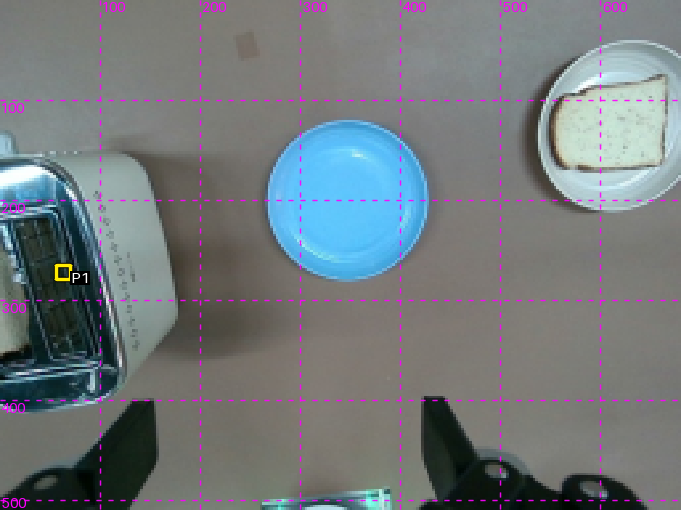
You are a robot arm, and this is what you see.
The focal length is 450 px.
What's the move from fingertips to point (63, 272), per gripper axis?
24.2 cm to the left, 0.3 cm up, 27.4 cm forward
